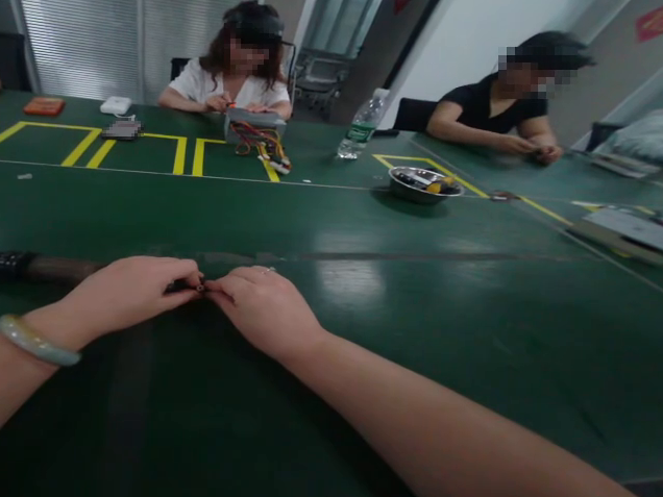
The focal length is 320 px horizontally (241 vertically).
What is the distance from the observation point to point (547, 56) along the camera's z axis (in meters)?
1.211

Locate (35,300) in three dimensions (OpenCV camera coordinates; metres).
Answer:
(-0.319, 0.082, 0.288)

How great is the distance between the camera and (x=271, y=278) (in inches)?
12.42

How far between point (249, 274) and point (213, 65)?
113.0cm

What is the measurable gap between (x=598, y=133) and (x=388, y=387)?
8.390 ft

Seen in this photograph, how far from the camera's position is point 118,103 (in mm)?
760

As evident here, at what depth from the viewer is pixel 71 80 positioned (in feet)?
6.470

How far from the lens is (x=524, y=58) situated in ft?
4.172

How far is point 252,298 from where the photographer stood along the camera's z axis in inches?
11.65

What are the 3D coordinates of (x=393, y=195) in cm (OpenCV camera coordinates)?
(13.1, -16.3, 79.3)

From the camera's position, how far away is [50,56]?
1.762m

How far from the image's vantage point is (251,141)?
0.743 metres

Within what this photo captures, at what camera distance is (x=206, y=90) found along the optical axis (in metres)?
1.049

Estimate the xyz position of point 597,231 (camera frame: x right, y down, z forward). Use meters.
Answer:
(0.506, -0.057, 0.838)
